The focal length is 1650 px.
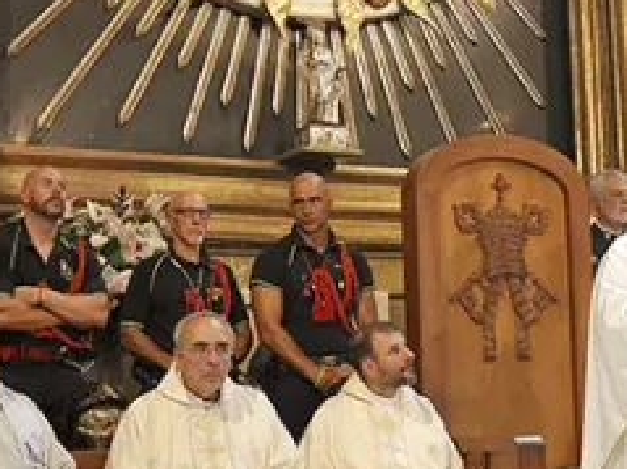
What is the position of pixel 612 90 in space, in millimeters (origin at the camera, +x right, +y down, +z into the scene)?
(1779, -857, 9707)

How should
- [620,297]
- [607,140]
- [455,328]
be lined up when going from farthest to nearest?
[607,140] > [455,328] > [620,297]

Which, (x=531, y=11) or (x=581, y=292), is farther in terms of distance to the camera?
(x=531, y=11)

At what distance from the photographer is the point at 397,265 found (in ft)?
30.1

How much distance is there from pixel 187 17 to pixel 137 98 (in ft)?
1.84

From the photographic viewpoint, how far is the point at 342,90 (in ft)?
29.5

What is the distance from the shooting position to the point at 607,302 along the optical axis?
606cm

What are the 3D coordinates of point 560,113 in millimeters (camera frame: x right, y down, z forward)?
(1482, -724, 9840)

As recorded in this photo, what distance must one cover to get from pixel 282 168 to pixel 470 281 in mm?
1643

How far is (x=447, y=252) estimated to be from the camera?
25.2ft

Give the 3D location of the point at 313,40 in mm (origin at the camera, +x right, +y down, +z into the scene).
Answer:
(1, -1068, 9083)

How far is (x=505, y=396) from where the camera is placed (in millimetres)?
7711

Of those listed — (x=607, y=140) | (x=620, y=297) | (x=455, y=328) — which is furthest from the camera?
(x=607, y=140)

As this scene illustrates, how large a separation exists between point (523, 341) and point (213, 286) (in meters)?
1.61

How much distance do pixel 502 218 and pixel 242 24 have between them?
2.14 metres

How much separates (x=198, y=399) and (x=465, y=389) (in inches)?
68.9

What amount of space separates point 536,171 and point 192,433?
2.49 metres

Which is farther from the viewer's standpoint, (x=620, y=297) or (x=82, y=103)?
(x=82, y=103)

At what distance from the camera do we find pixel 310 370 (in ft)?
23.3

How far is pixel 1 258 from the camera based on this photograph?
270 inches

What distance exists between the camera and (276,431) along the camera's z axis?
6.37m

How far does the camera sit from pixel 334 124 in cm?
886
